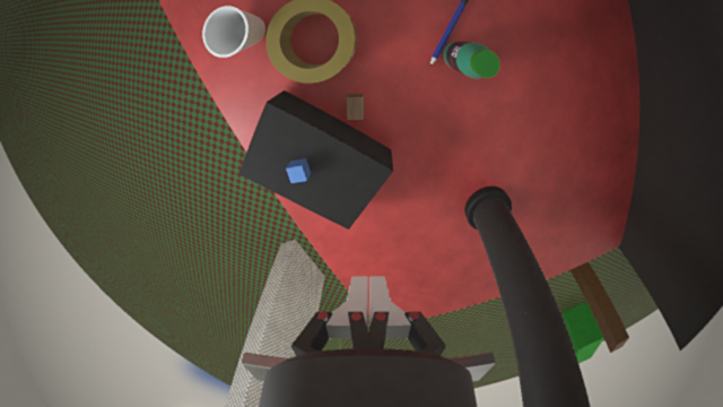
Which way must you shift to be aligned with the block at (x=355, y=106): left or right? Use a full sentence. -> The block at (x=355, y=106) is positioned to the gripper's left.
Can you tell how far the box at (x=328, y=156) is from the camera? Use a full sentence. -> The distance from the camera to the box at (x=328, y=156) is 35.4 cm.
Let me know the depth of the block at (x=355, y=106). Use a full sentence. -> The block at (x=355, y=106) appears at a camera distance of 35.9 cm.
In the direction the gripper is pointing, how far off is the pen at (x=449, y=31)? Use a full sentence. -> The axial distance from the jaws to the pen at (x=449, y=31) is 29.3 cm.
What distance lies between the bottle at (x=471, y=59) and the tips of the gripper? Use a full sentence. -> From the fingertips, the distance to the bottle at (x=471, y=59) comes to 24.6 cm.
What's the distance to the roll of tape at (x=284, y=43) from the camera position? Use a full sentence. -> The roll of tape at (x=284, y=43) appears at a camera distance of 30.7 cm.
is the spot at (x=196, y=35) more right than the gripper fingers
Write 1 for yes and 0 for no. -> 0
